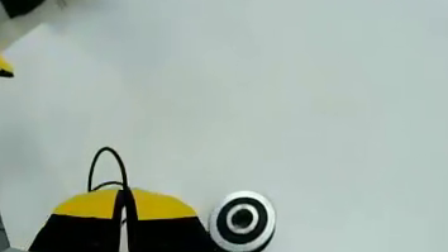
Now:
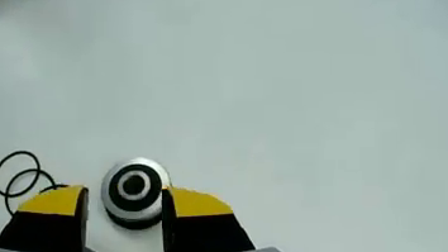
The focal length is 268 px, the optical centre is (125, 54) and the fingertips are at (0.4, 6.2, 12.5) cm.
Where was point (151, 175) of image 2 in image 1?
[257, 207]
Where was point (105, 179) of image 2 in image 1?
[214, 211]
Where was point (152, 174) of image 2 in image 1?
[258, 206]
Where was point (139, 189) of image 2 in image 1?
[248, 222]
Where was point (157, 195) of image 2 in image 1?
[264, 227]
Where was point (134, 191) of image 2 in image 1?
[243, 225]
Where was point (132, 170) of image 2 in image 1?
[239, 203]
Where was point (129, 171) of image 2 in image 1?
[237, 205]
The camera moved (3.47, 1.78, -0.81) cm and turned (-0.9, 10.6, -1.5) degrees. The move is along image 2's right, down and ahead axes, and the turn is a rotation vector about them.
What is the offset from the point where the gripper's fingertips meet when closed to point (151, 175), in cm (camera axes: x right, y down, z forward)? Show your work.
Same point in image 1: (257, 207)
Lens distortion: too large to triangulate
Depth ~ 14.5 cm
Right of the camera ~ 1.5 cm
Down from the camera ~ 7.1 cm
Offset = (right, down, depth) - fingertips = (1.5, 7.1, 14.5) - (0.4, 6.2, 12.5) = (1.1, 0.9, 2.0) cm
Is that point where the fingertips would close? no
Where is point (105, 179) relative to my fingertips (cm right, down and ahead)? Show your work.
Same point in image 1: (214, 211)
Lens distortion: too large to triangulate
Depth ~ 15.2 cm
Right of the camera ~ -1.2 cm
Down from the camera ~ 7.7 cm
Offset = (right, down, depth) - fingertips = (-1.2, 7.7, 15.2) - (0.4, 6.2, 12.5) = (-1.6, 1.5, 2.7) cm
Is that point where the fingertips would close? no
